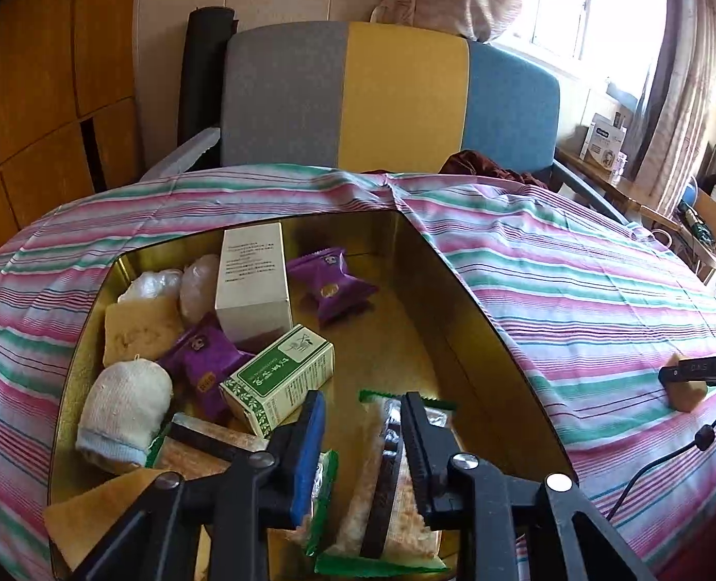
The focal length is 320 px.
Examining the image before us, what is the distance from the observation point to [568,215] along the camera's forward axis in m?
0.474

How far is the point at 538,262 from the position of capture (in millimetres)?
360

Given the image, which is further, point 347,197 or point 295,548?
point 347,197

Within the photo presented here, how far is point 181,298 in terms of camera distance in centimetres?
22.1

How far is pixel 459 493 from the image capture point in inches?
2.60

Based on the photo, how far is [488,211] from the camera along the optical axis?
0.435m

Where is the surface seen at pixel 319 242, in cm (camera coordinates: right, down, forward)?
(-3.6, -4.6, 29.6)

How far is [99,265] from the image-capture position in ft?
0.971

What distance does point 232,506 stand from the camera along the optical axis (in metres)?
0.055

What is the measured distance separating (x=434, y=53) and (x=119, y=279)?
39.05 inches

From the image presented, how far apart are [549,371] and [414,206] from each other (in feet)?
0.918

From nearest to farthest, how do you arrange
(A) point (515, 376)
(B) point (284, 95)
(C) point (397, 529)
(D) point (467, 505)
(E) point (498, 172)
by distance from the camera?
(D) point (467, 505)
(C) point (397, 529)
(A) point (515, 376)
(E) point (498, 172)
(B) point (284, 95)

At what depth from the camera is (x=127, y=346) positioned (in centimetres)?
17.9

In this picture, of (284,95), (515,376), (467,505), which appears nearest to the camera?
(467,505)

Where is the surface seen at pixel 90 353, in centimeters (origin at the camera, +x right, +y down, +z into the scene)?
(-19.3, 4.0, 16.3)

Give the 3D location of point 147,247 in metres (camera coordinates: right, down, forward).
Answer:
(-0.189, -0.043, 0.239)

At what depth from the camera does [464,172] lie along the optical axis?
653 mm

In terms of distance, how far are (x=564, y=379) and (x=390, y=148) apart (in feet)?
2.784

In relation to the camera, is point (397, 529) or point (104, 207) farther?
point (104, 207)

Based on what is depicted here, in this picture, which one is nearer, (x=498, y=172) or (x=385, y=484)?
(x=385, y=484)

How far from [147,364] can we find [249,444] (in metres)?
0.088

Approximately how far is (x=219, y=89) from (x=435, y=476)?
3.764 ft

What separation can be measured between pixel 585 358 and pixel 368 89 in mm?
883
